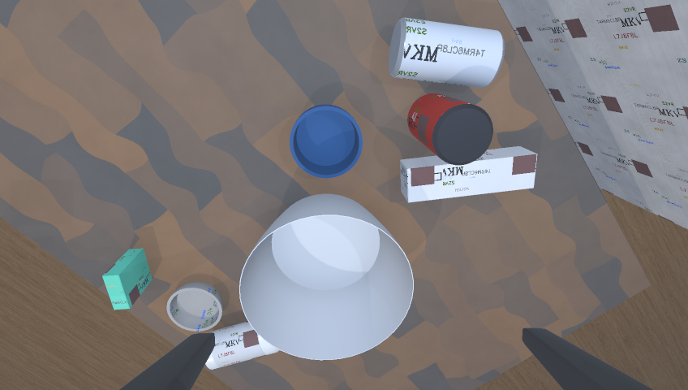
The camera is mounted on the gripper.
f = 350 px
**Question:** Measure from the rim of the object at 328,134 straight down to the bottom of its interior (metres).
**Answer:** 0.035 m.

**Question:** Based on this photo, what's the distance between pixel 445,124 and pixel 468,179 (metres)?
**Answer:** 0.133 m.

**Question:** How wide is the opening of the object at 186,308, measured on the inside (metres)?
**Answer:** 0.074 m.

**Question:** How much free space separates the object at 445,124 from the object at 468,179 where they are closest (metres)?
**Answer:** 0.021 m.

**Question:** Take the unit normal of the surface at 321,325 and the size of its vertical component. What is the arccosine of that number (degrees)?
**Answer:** 79 deg.

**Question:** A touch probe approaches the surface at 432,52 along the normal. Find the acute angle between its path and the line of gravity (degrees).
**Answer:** 2 deg.

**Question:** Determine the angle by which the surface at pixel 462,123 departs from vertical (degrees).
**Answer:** 90 deg.

